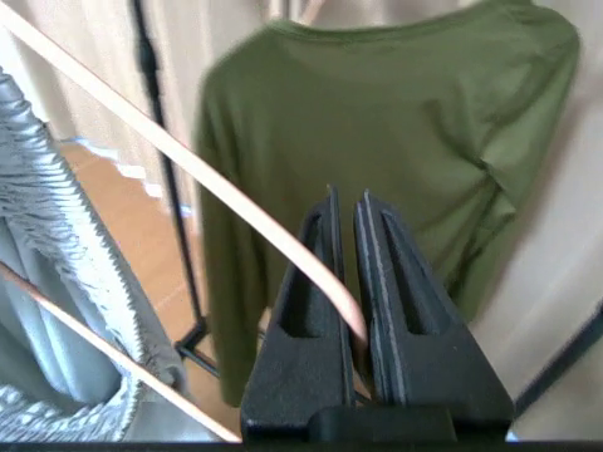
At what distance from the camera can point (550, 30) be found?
0.354m

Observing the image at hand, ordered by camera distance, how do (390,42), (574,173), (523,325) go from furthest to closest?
(523,325)
(574,173)
(390,42)

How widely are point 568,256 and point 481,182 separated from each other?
0.282 metres

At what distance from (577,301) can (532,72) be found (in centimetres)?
48.9

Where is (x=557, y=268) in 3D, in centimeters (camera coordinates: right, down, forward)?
(42.7, 7.0, 66.4)

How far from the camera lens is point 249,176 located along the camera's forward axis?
0.472m

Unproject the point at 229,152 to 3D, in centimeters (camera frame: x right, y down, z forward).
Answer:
(-7.7, -7.9, 44.0)

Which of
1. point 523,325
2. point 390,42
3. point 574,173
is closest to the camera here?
point 390,42

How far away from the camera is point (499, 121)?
42.0 centimetres

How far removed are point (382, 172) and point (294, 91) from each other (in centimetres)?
14.1

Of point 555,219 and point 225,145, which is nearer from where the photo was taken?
point 225,145

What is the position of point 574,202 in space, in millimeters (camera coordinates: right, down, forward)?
(394, -34, 573)

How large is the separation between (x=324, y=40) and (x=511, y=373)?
34.26 inches

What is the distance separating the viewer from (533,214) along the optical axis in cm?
62.1

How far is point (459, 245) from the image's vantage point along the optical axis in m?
0.561

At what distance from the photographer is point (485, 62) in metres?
0.375

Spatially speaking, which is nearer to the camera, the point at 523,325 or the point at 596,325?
the point at 596,325

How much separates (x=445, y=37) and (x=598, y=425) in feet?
3.142

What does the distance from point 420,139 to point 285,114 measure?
149 millimetres

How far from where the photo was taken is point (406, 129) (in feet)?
1.436

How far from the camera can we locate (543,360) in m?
0.826

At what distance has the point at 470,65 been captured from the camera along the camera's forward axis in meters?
0.379
